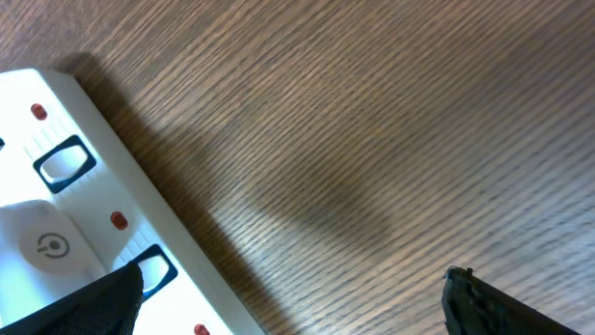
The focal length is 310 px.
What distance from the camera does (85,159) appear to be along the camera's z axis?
122 mm

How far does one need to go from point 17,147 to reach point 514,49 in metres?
0.19

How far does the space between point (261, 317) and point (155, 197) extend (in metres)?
0.07

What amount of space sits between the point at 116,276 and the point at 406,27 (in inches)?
4.88

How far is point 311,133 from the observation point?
0.413ft

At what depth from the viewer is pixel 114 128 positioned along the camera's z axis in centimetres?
14.3

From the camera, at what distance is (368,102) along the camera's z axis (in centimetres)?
12.0

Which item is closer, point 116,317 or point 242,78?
point 116,317

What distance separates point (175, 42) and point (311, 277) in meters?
0.12

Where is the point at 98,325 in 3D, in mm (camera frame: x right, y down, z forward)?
(-48, 38, 74)

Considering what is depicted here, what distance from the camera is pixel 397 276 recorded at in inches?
4.91

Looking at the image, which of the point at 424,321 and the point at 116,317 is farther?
the point at 424,321

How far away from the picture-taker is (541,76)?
0.11 metres

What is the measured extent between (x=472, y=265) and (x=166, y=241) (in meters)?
0.12

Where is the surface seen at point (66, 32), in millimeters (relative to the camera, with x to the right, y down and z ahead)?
(-108, -63, 143)

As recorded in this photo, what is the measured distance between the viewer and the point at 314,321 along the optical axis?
5.25 inches

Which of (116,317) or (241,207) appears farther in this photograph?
(241,207)

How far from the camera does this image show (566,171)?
10.9cm

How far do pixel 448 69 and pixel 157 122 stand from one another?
0.397ft

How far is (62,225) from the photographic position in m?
0.11

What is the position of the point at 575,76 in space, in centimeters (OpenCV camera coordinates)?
(9.4, -3.1, 10.6)
